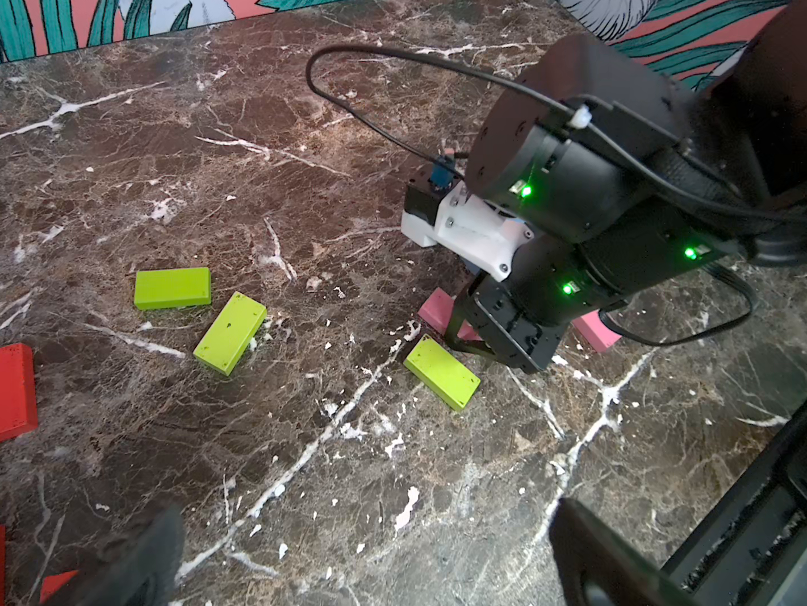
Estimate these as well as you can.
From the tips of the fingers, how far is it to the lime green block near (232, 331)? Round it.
25 cm
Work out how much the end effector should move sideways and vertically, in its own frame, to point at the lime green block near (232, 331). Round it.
left: 11 cm, then down: 7 cm
